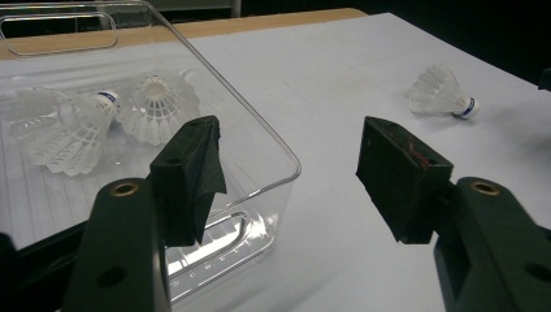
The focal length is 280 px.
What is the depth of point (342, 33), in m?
0.509
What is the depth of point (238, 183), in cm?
22.3
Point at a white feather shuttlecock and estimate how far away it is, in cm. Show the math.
Location: (61, 133)
Edges: (61, 170), (63, 92)
Size in pixels = sqrt((63 - 61)^2 + (170 - 92)^2) = 78 px
Physical size ≈ 5.9 cm
Distance from the camera = focal length * physical size / size in pixels = 280 * 5.9 / 78 = 21.2 cm
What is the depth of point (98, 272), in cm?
5.1
